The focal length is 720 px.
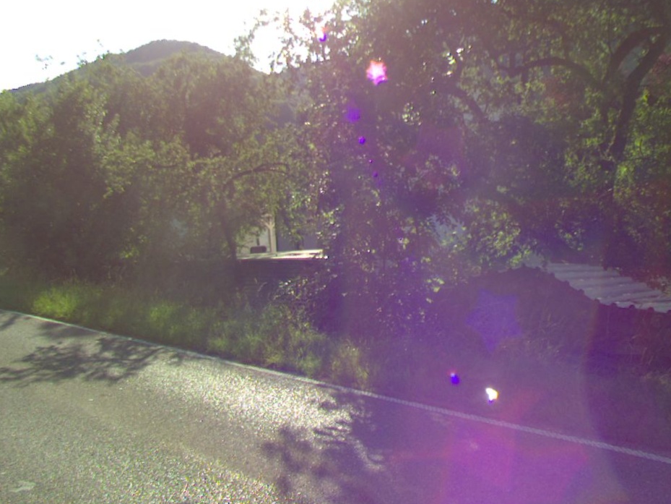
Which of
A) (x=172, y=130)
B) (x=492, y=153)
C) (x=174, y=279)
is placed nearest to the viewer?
(x=492, y=153)

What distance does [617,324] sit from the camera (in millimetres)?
7726

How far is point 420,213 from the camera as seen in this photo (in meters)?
9.11

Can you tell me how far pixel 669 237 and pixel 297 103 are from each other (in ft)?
18.5

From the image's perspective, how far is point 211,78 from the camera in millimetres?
20450

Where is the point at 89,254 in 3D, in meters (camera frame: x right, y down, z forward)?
(-5.33, 0.03, 16.15)

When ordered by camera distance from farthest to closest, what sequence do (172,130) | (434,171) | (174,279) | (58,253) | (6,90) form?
(6,90), (172,130), (58,253), (174,279), (434,171)

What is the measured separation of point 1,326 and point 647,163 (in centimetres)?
968

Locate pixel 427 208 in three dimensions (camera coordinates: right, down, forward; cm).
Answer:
(114, -52, 882)

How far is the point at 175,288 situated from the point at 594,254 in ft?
22.8

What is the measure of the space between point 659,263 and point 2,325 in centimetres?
896

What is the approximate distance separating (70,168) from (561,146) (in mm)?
13455

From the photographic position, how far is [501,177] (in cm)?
799

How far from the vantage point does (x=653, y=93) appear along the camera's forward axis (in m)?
11.3

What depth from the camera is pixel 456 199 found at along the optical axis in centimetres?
865

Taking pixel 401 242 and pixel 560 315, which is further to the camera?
pixel 401 242

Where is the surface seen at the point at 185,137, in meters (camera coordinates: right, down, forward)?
(-4.33, -3.28, 21.24)

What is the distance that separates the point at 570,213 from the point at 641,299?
2903 millimetres

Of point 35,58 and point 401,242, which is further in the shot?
point 35,58

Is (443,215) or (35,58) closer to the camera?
(443,215)

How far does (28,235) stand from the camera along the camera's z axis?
16.7 m

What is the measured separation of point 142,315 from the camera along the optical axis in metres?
9.85

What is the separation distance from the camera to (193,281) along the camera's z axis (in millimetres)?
14605
